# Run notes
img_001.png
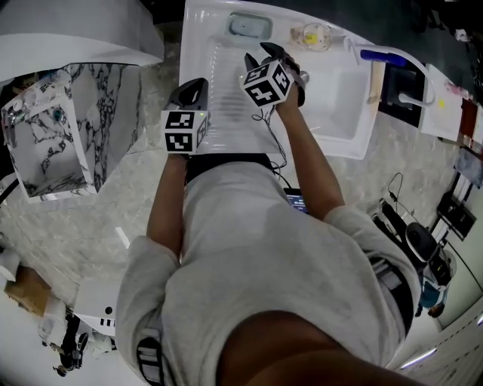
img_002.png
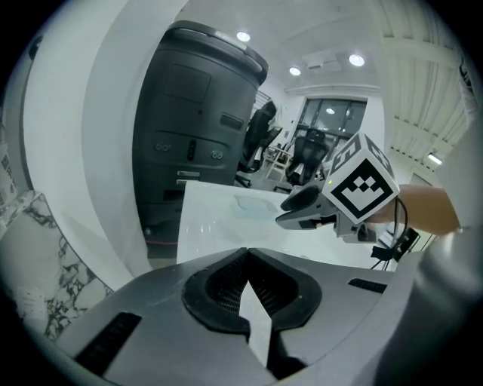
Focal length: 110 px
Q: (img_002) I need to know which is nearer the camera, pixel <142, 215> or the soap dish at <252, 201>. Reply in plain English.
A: Between pixel <142, 215> and the soap dish at <252, 201>, the one closer to the camera is the soap dish at <252, 201>.
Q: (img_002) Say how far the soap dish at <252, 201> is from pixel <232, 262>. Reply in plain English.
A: From the soap dish at <252, 201> to pixel <232, 262> it is 24.8 cm.
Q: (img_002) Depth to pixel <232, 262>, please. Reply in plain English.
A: The depth of pixel <232, 262> is 7.9 cm.
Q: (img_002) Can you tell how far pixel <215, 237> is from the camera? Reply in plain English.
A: From the lens, pixel <215, 237> is about 19.5 cm away.
